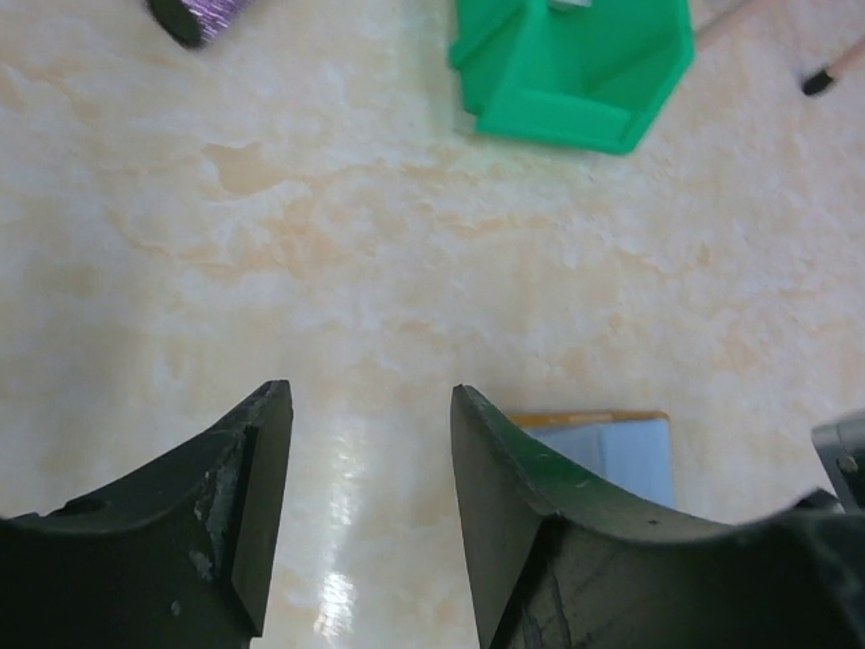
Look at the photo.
I want to know the distance between the gripper fingertips and the green bin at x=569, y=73. Round it.
=> 0.34 m.
